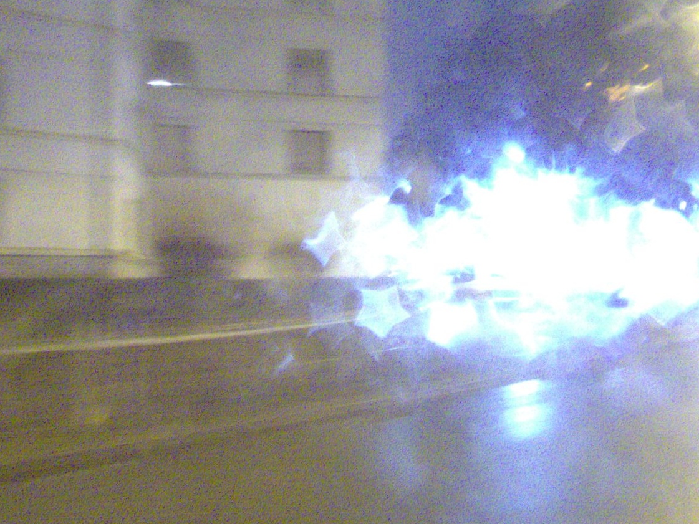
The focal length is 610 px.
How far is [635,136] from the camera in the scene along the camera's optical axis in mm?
31795

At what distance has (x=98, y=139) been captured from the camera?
16.8m

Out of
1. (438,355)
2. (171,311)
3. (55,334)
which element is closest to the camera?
(438,355)

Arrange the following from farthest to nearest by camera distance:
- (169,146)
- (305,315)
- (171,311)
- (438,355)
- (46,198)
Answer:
(169,146) > (46,198) > (305,315) > (171,311) > (438,355)

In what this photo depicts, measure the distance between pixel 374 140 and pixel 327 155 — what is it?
1942mm

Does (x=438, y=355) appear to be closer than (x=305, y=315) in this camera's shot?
Yes

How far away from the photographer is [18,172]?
15.8m

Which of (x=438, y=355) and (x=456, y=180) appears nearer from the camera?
(x=438, y=355)

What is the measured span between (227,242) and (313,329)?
11.7ft

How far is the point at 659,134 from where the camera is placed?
29763 millimetres

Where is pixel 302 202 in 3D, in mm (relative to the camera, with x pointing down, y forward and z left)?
(-2191, 23350, 1795)

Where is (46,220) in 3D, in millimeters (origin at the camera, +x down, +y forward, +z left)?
(-1059, 16172, 8063)

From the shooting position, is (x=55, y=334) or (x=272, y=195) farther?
(x=272, y=195)

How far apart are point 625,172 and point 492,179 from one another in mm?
14597

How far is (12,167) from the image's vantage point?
1580 cm

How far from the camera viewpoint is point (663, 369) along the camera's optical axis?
8.57 m

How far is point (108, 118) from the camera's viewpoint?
17.1 metres

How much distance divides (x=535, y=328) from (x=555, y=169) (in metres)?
37.8

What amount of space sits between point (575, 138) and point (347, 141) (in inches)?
416

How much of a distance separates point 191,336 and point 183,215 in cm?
364

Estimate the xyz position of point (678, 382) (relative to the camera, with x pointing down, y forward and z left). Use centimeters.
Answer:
(144, 769, -407)

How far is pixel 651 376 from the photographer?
8.04 metres

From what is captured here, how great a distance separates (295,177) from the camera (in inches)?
917
